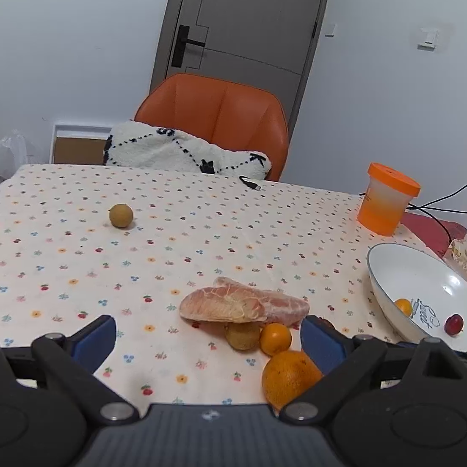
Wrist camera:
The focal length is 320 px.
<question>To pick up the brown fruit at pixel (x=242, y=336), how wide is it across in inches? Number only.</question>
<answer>1.0</answer>
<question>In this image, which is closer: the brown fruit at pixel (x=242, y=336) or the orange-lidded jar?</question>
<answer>brown fruit</answer>
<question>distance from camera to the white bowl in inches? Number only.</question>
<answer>14.2</answer>
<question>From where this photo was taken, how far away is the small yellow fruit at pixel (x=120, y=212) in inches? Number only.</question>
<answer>13.1</answer>
